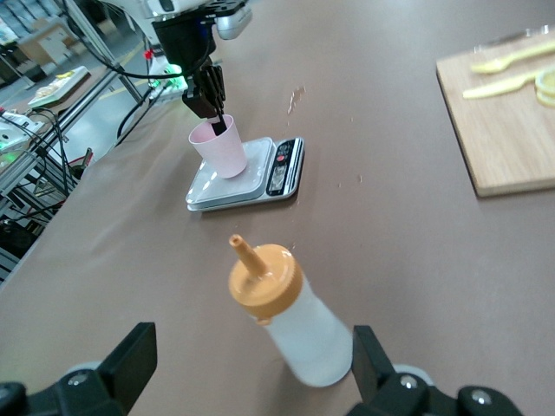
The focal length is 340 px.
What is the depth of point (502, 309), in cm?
31.5
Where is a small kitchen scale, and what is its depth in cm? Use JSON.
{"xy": [270, 177], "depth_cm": 55.4}
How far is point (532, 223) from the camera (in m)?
0.360
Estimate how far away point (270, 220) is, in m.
0.519
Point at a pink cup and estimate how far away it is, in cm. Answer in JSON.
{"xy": [222, 151], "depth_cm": 52.1}
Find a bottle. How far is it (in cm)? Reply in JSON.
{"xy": [269, 283], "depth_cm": 23.5}
